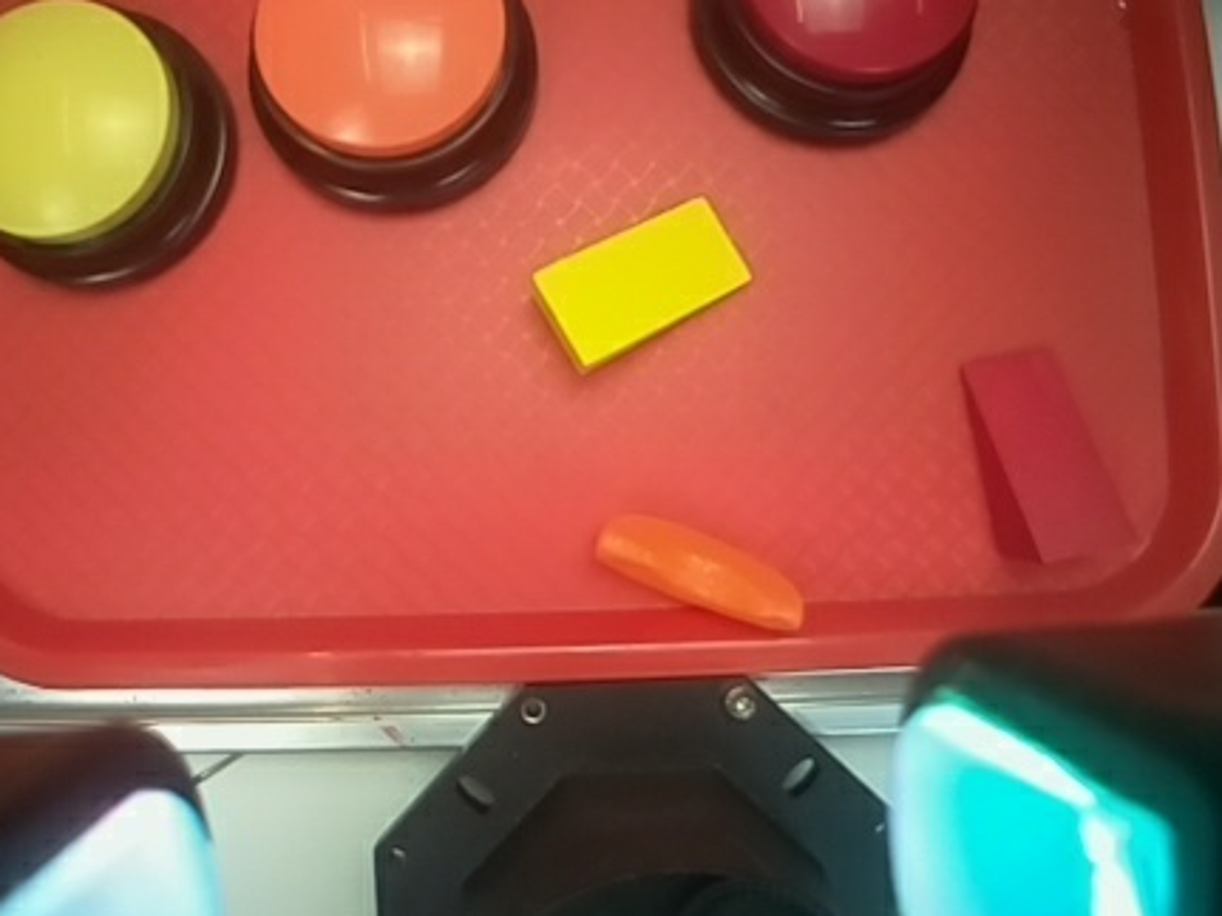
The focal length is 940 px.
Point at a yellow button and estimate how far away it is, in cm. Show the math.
Pixel: (60, 97)
Edges: (3, 232), (113, 11)
Apparent span = √((113 − 3)² + (232 − 11)²) = 247 px
Real span ≈ 7.0 cm
Depth = focal length × real span ÷ apparent span = 940 × 7.0 ÷ 247 = 26.6 cm
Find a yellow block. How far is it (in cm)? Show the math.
Pixel: (628, 287)
Edges: (616, 235), (666, 327)
Apparent span = √((666 − 616)² + (327 − 235)²) = 105 px
Real span ≈ 3.0 cm
Depth = focal length × real span ÷ apparent span = 940 × 3.0 ÷ 105 = 26.9 cm
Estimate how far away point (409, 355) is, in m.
0.287
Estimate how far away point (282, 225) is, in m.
0.289
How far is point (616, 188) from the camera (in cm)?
29.1
